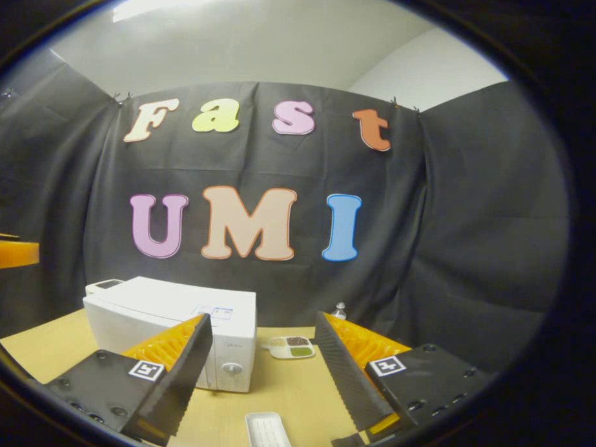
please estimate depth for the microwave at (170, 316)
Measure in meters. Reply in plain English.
The microwave at (170, 316) lies at roughly 0.34 meters from the camera.
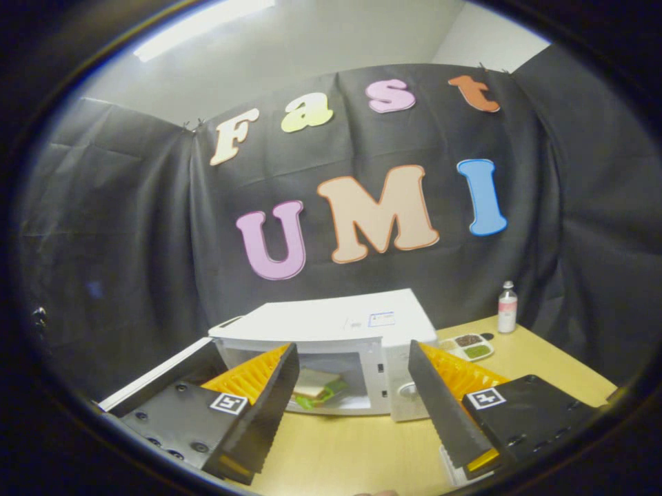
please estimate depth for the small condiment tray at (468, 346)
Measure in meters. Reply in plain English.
The small condiment tray at (468, 346) lies at roughly 0.51 meters from the camera.
